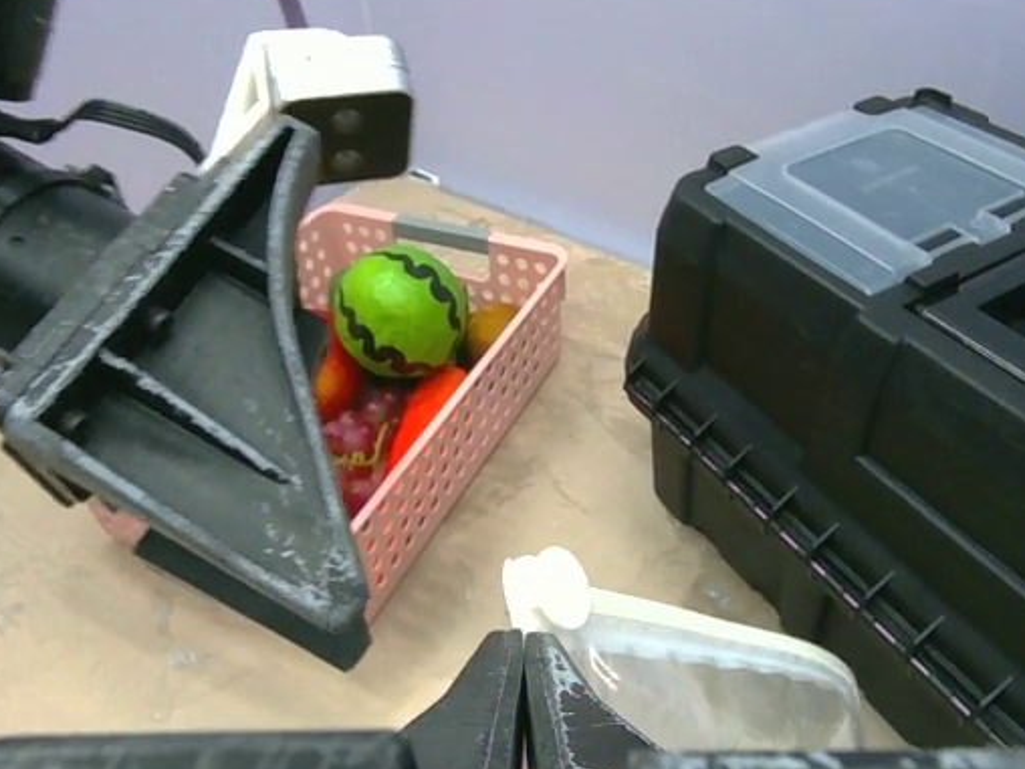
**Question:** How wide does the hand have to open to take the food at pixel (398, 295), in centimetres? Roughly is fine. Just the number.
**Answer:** 8

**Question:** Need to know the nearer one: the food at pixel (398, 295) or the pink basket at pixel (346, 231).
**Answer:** food

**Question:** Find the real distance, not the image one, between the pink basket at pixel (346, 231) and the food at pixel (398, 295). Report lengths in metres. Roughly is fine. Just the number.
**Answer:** 0.17

